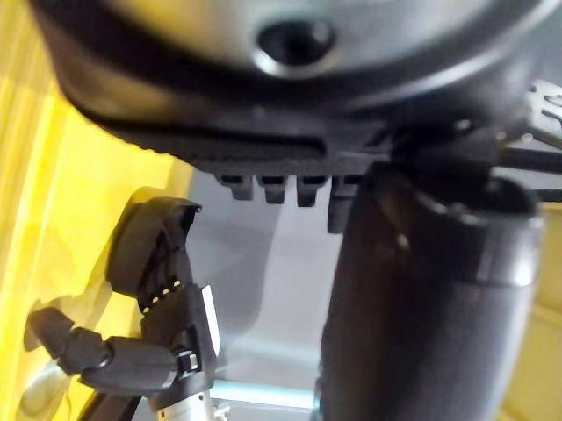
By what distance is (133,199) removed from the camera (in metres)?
0.33

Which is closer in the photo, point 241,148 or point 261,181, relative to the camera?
point 241,148

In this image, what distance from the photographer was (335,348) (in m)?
0.07

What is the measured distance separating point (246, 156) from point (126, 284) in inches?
12.42

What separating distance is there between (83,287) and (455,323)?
12.84 inches

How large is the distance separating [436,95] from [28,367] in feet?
1.01

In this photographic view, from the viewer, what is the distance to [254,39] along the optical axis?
1.53 inches

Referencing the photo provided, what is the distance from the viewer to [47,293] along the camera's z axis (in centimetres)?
20.9

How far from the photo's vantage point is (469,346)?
4.4 centimetres

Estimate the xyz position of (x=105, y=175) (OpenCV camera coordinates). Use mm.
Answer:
(-182, -48, 258)

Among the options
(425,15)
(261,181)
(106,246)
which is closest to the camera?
(425,15)

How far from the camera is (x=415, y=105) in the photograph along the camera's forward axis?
0.04m

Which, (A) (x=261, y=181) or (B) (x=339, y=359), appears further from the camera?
(A) (x=261, y=181)

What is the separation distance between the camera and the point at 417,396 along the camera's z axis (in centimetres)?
4.8

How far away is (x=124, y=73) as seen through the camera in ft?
0.14

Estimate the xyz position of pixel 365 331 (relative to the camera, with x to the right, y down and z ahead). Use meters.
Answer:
(0.015, 0.022, 0.055)

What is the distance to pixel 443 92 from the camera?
0.04m

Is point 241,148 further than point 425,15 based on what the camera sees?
Yes

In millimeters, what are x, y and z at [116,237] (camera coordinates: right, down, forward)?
(-206, 15, 309)

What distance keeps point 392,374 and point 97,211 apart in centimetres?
29.7

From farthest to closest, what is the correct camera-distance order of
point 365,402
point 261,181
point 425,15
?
1. point 261,181
2. point 365,402
3. point 425,15

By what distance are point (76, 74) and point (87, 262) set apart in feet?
0.93
